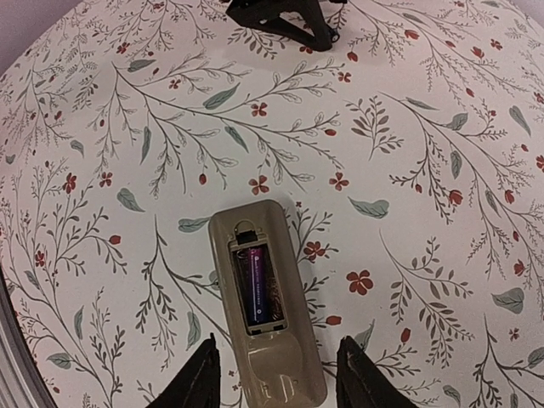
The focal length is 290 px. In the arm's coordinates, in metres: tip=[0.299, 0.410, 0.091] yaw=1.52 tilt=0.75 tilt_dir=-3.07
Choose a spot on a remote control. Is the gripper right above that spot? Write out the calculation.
Remote control: at (268, 358)
Spot straight below the gripper: (289, 329)
Gap right in the picture ≈ -0.012 m
Gap up in the picture ≈ -0.017 m
Picture right, in the arm's axes = (cos(yaw), sin(yaw)) = (cos(1.52), sin(1.52)) = (0.051, 0.999)
Picture up, in the arm's axes = (-sin(yaw), cos(yaw)) = (-0.999, 0.051)
Move = gap right · picture right + gap up · picture up = -0.012 · (0.051, 0.999) + (-0.017) · (-0.999, 0.051) = (0.016, -0.013) m
New position = tip + move = (0.299, 0.410) + (0.016, -0.013) = (0.315, 0.397) m
Length of the move = √(0.016² + (-0.013)²) = 0.021 m
Lined up (within 0.02 m)? 0.021 ≥ 0.02, so no
